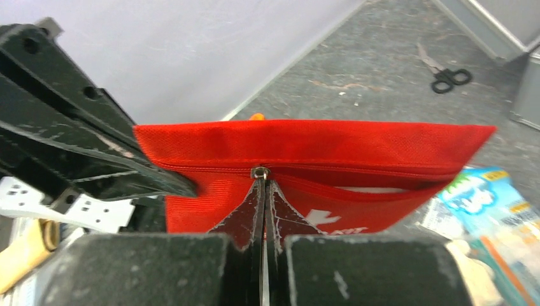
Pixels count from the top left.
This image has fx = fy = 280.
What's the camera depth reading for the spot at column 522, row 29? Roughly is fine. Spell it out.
Thirty-six centimetres.
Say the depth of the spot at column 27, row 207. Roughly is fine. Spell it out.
Forty centimetres.
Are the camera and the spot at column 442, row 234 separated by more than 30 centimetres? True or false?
True.
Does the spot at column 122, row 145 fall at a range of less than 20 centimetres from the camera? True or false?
True.
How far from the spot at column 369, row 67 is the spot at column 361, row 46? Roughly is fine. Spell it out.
Eight centimetres.
